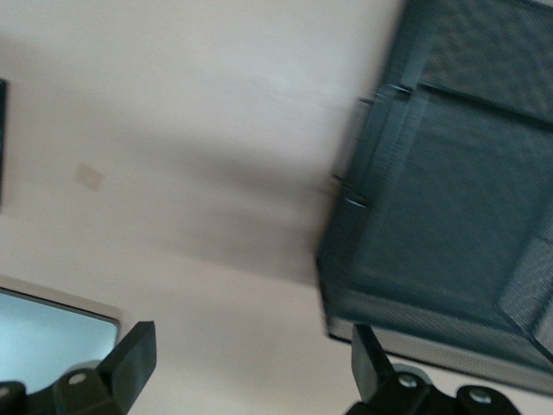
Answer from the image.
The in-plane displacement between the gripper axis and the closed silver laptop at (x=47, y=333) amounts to 29 centimeters left and 13 centimeters down.
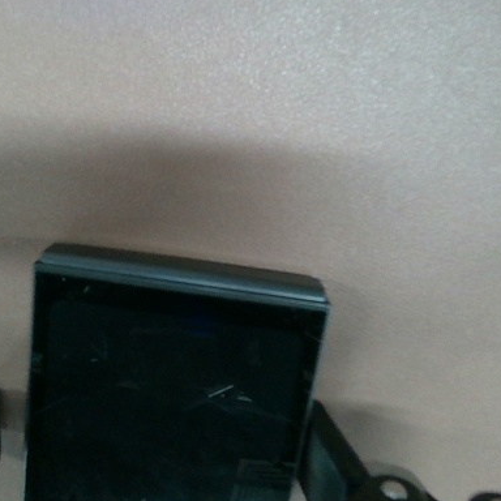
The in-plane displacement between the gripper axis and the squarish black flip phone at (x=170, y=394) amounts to 1 centimeter right and 2 centimeters up.
